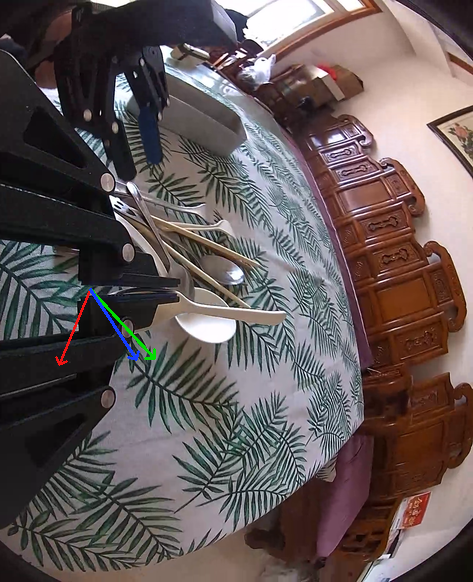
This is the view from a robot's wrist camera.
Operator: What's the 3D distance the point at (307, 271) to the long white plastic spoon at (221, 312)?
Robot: Roughly 30.2 cm.
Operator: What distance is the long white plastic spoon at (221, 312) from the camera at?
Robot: Roughly 15.6 cm.
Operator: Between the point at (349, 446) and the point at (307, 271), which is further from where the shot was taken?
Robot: The point at (349, 446).
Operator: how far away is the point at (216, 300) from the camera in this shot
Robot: Roughly 21.0 cm.
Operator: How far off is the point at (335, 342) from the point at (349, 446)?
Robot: Roughly 43.8 cm.
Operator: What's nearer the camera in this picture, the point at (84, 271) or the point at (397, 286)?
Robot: The point at (84, 271).
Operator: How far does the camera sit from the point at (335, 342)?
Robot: Roughly 41.0 cm.
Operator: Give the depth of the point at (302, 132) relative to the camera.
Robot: Roughly 159.5 cm.
